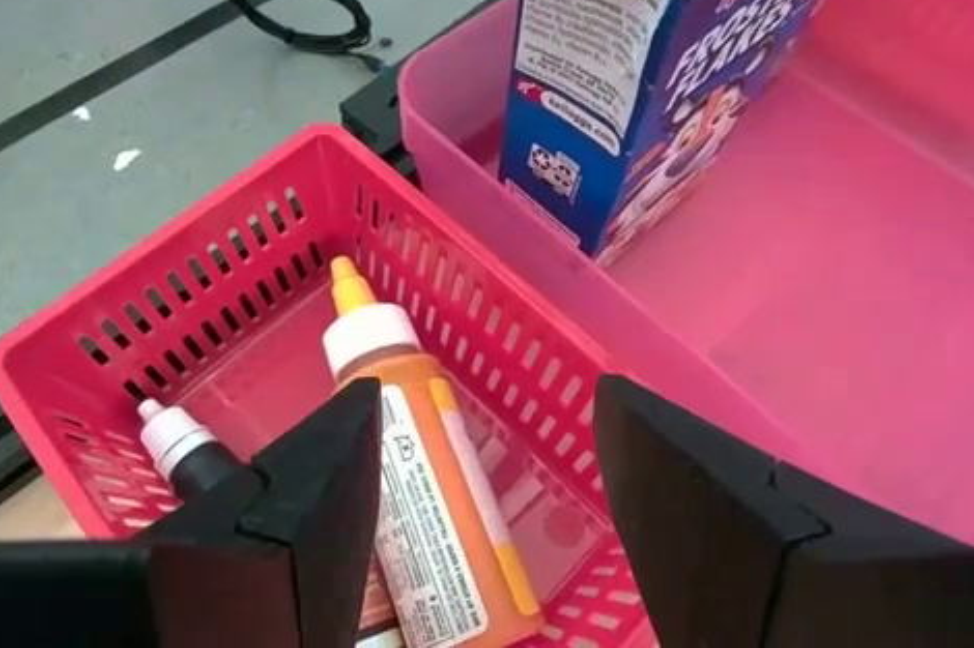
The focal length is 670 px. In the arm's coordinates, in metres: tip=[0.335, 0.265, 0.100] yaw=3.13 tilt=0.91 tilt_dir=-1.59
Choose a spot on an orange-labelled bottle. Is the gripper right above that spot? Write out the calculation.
Orange-labelled bottle: at (430, 493)
Spot straight below the gripper: (461, 501)
Offset right in the picture ≈ -0.008 m
Offset up in the picture ≈ 0.001 m
Picture right, in the arm's axes = (cos(yaw), sin(yaw)) = (cos(3.13), sin(3.13)) = (-1.000, 0.012)
Picture up, in the arm's axes = (-sin(yaw), cos(yaw)) = (-0.012, -1.000)
Move = offset right × picture right + offset up × picture up = -0.008 × (-1.000, 0.012) + 0.001 × (-0.012, -1.000) = (0.008, -0.001) m
Goal = tip + move = (0.335, 0.265) + (0.008, -0.001) = (0.343, 0.264) m
Length of the move = √(0.008² + (-0.001)²) = 0.008 m
Lined up (within 0.02 m)? 0.008 < 0.02, so yes
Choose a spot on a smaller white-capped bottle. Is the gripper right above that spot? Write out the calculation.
Smaller white-capped bottle: at (179, 446)
Spot straight below the gripper: (461, 501)
Offset right in the picture ≈ -0.078 m
Offset up in the picture ≈ 0.019 m
Picture right, in the arm's axes = (cos(yaw), sin(yaw)) = (cos(3.13), sin(3.13)) = (-1.000, 0.012)
Picture up, in the arm's axes = (-sin(yaw), cos(yaw)) = (-0.012, -1.000)
Move = offset right × picture right + offset up × picture up = -0.078 × (-1.000, 0.012) + 0.019 × (-0.012, -1.000) = (0.078, -0.020) m
Goal = tip + move = (0.335, 0.265) + (0.078, -0.020) = (0.413, 0.245) m
Length of the move = √(0.078² + (-0.020)²) = 0.081 m
Lined up (within 0.02 m)? 0.081 ≥ 0.02, so no
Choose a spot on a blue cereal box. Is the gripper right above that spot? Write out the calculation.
Blue cereal box: at (666, 46)
Spot straight below the gripper: (461, 501)
Offset right in the picture ≈ 0.041 m
Offset up in the picture ≈ 0.074 m
Picture right, in the arm's axes = (cos(yaw), sin(yaw)) = (cos(3.13), sin(3.13)) = (-1.000, 0.012)
Picture up, in the arm's axes = (-sin(yaw), cos(yaw)) = (-0.012, -1.000)
Move = offset right × picture right + offset up × picture up = 0.041 × (-1.000, 0.012) + 0.074 × (-0.012, -1.000) = (-0.042, -0.074) m
Goal = tip + move = (0.335, 0.265) + (-0.042, -0.074) = (0.293, 0.191) m
Length of the move = √((-0.042)² + (-0.074)²) = 0.085 m
Lined up (within 0.02 m)? 0.085 ≥ 0.02, so no
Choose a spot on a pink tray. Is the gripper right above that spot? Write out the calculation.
Pink tray: at (914, 317)
Spot straight below the gripper: (461, 501)
Offset right in the picture ≈ 0.159 m
Offset up in the picture ≈ 0.069 m
Picture right, in the arm's axes = (cos(yaw), sin(yaw)) = (cos(3.13), sin(3.13)) = (-1.000, 0.012)
Picture up, in the arm's axes = (-sin(yaw), cos(yaw)) = (-0.012, -1.000)
Move = offset right × picture right + offset up × picture up = 0.159 × (-1.000, 0.012) + 0.069 × (-0.012, -1.000) = (-0.160, -0.067) m
Goal = tip + move = (0.335, 0.265) + (-0.160, -0.067) = (0.175, 0.198) m
Length of the move = √((-0.160)² + (-0.067)²) = 0.173 m
Lined up (within 0.02 m)? 0.173 ≥ 0.02, so no
